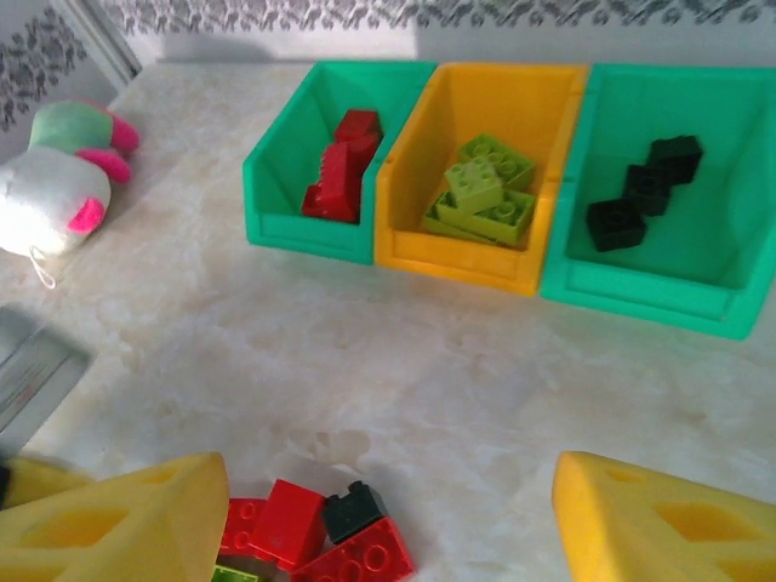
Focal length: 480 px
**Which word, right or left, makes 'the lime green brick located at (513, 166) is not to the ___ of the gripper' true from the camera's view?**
left

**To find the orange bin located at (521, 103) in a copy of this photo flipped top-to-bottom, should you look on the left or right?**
right

